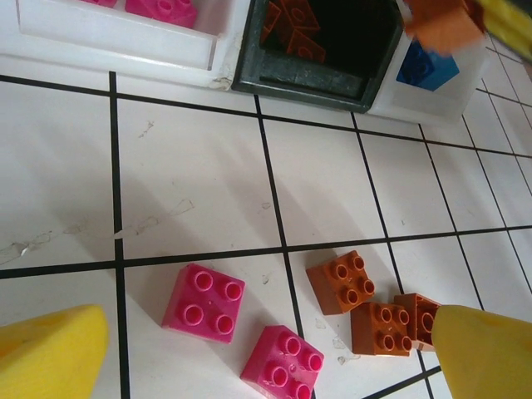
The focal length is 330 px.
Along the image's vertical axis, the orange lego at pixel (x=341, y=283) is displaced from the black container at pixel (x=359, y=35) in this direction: down.
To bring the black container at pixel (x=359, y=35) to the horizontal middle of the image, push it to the left.
